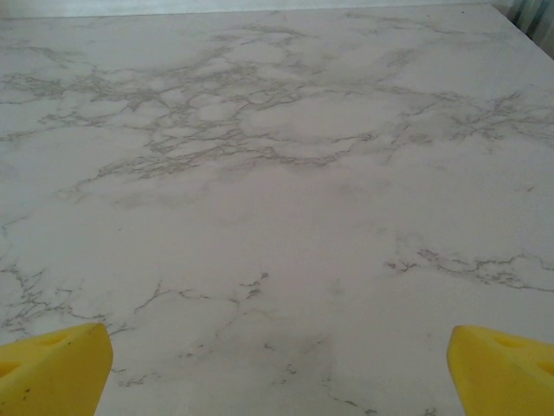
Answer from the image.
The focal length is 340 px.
Prompt: Work out how far pixel <275, 393> is from the camera's viewpoint. In meters, please.
Response: 0.141

Prompt: Work out how far pixel <486, 315> is from the camera's viewpoint. In meters, please.
Response: 0.160

Prompt: Work out how far pixel <540, 196> is from the camera's viewpoint. In meters, please.
Response: 0.207

Prompt: Work out how far pixel <125, 91> is from the camera's viewpoint. In meters, please.
Response: 0.289

Prompt: Work out how far pixel <148, 70> is from the camera's viewpoint. In meters, please.
Response: 0.311

Prompt: Work out how far pixel <347, 198> is from the camera's viewpoint. In meters, please.
Response: 0.208

